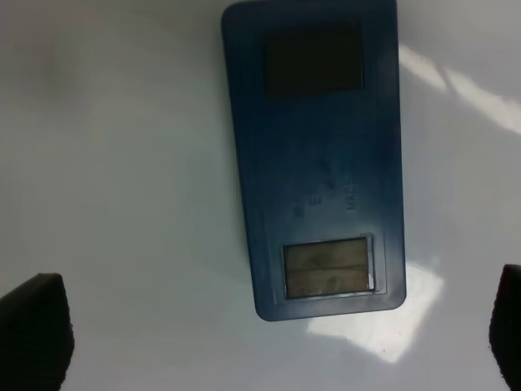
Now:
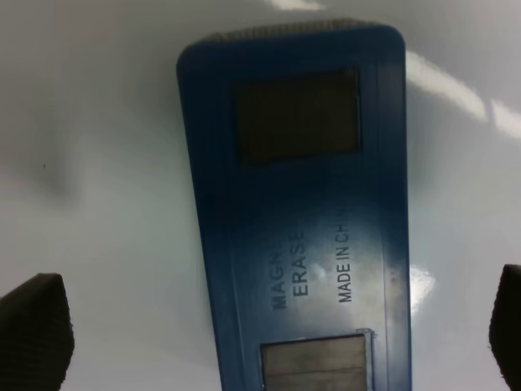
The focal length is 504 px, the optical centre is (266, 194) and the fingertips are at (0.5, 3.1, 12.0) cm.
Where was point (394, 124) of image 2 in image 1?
[390, 68]
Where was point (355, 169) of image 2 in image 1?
[358, 104]
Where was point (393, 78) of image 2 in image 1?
[388, 27]
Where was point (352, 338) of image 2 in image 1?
[356, 241]
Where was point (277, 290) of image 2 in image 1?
[296, 200]
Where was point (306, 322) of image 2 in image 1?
[320, 227]
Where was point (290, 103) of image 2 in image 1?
[308, 48]
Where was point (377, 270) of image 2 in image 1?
[376, 185]
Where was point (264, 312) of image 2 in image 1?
[286, 218]
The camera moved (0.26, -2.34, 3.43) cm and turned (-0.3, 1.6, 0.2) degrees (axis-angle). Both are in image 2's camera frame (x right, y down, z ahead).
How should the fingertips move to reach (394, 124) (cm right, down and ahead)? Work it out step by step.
Same point in image 1: (390, 68)
Lens distortion: small
Without the rotation = (390, 68) rotated by (0.3, -1.6, -0.2) degrees = (375, 66)
Parallax in y = 66 − 124 = -58 px
Pixels from centre = 66 − 194 = -128 px
Depth = (focal length × move down − pixels from centre × move ahead) ÷ parallax = (504 × (-2.34) − (-128) × 3.43) ÷ (-58) = (-1179.36 − (-439.04)) ÷ (-58) = -740.32 ÷ (-58) = 12.8 cm
Right of the camera = (x − centre x) × depth ÷ focal length = (394 − 266) × 12.8 ÷ 504 = 3.3 cm
Down from the camera = (y − centre y) × depth ÷ focal length = (124 − 194) × 12.8 ÷ 504 = -1.8 cm
Offset = (right, down, depth) − fingertips = (3.3, -1.8, 12.8) − (0.5, 3.1, 12.0) = (2.8, -4.9, 0.8) cm
If I closed now, would that point be between the fingertips? no
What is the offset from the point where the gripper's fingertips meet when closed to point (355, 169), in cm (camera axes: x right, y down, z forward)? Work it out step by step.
Same point in image 1: (358, 104)
Lens distortion: small
Without the rotation = (358, 104) rotated by (0.3, -1.6, -0.2) degrees = (343, 101)
Parallax in y = 101 − 169 = -68 px
Pixels from centre = 101 − 194 = -93 px
Depth = (focal length × move down − pixels from centre × move ahead) ÷ parallax = (504 × (-2.34) − (-93) × 3.43) ÷ (-68) = (-1179.36 − (-318.99)) ÷ (-68) = -860.37 ÷ (-68) = 12.7 cm
Right of the camera = (x − centre x) × depth ÷ focal length = (355 − 266) × 12.7 ÷ 504 = 2.2 cm
Down from the camera = (y − centre y) × depth ÷ focal length = (169 − 194) × 12.7 ÷ 504 = -0.6 cm
Offset = (right, down, depth) − fingertips = (2.2, -0.6, 12.7) − (0.5, 3.1, 12.0) = (1.7, -3.7, 0.7) cm
If I closed now, would that point be between the fingertips? no
